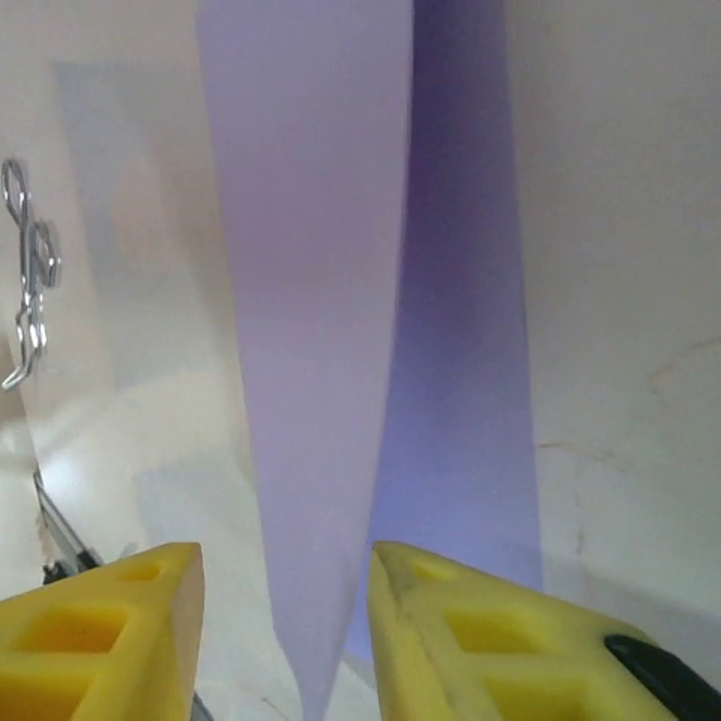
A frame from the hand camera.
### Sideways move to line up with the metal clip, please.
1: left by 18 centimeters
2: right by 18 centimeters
1

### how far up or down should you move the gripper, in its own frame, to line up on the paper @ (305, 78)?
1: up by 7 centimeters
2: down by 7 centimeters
1

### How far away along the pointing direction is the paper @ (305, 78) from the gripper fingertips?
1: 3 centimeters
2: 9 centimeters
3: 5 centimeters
2

